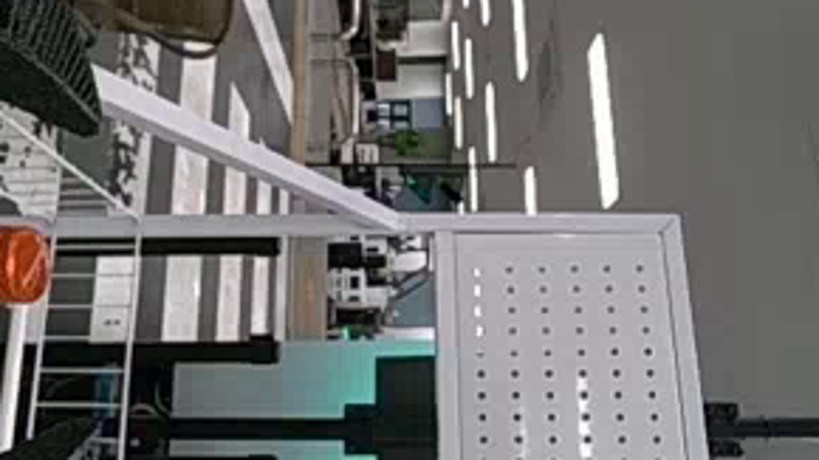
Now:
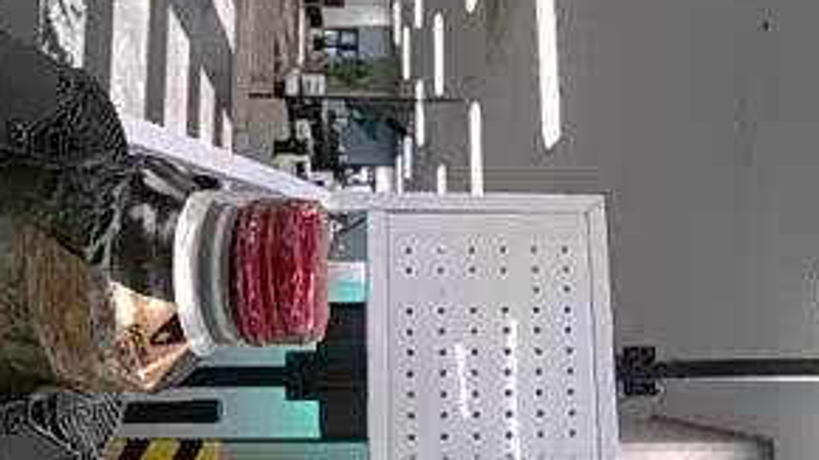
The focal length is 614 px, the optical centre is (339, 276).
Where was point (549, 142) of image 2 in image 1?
[607, 203]
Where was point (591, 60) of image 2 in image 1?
[648, 120]
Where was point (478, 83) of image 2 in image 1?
[532, 147]
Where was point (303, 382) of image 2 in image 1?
[362, 436]
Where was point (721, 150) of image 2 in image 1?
[794, 204]
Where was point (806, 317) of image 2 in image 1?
out of view
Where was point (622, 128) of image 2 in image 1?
[684, 185]
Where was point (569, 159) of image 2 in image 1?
hidden
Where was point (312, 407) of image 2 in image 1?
out of view
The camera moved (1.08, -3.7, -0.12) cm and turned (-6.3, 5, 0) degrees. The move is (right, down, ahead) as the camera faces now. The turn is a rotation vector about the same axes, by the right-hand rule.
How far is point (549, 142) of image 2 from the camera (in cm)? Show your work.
Same point in image 1: (607, 203)
Lens distortion: small
Corrected for the turn = (607, 203) rotated by (6.3, -5, 0) degrees = (550, 137)
Disparity in y = 137 - 142 = -5 px, too small to triangulate
Depth by eye: about 411.4 cm
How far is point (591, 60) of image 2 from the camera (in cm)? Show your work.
Same point in image 1: (648, 120)
Lens distortion: small
Corrected for the turn = (648, 120) rotated by (6.3, -5, 0) degrees = (593, 54)
Disparity in y = 54 - 60 = -6 px, too small to triangulate
Depth by eye: about 359.0 cm
